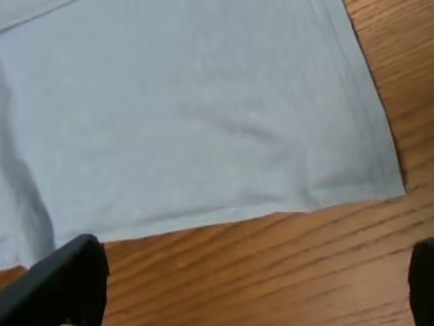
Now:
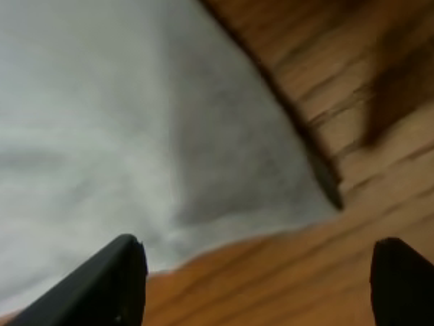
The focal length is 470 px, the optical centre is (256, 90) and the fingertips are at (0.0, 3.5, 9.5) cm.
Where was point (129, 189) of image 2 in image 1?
[303, 162]
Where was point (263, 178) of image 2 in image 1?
[374, 168]
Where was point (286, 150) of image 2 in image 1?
[387, 159]
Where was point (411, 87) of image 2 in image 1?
out of view
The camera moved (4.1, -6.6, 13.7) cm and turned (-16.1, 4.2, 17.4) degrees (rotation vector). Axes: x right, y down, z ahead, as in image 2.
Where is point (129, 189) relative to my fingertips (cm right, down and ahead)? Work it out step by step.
In image 1: (303, 162)
Lens distortion: small
With the camera's turn undone = (303, 162) rotated by (16.1, -4.2, -17.4) degrees = (268, 19)
Disparity in y = 19 − 189 = -170 px
Pixels from centre = 19 − 90 = -71 px
Depth = (focal length × move down − pixels from centre × move ahead) / disparity = (470 × (-6.6) − (-71) × 13.7) / (-170) = (-3102 − (-972.7)) / (-170) = -2129.3 / (-170) = 12.5 cm
Right of the camera = (x − centre x) × depth / focal length = (129 − 256) × 12.5 / 470 = -3.4 cm
Down from the camera = (y − centre y) × depth / focal length = (189 − 90) × 12.5 / 470 = 2.6 cm
Offset = (right, down, depth) − fingertips = (-3.4, 2.6, 12.5) − (0.0, 3.5, 9.5) = (-3.4, -0.9, 3.0) cm
Is that point where the fingertips would close? no
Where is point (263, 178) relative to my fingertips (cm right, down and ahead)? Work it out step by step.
In image 1: (374, 168)
Lens distortion: small
With the camera's turn undone = (374, 168) rotated by (16.1, -4.2, -17.4) degrees = (336, 3)
Disparity in y = 3 − 178 = -175 px
Pixels from centre = 3 − 90 = -87 px
Depth = (focal length × move down − pixels from centre × move ahead) / disparity = (470 × (-6.6) − (-87) × 13.7) / (-175) = (-3102 − (-1191.9)) / (-175) = -1910.1 / (-175) = 10.9 cm
Right of the camera = (x − centre x) × depth / focal length = (263 − 256) × 10.9 / 470 = 0.2 cm
Down from the camera = (y − centre y) × depth / focal length = (178 − 90) × 10.9 / 470 = 2.0 cm
Offset = (right, down, depth) − fingertips = (0.2, 2.0, 10.9) − (0.0, 3.5, 9.5) = (0.2, -1.5, 1.4) cm
Is that point where the fingertips would close? no
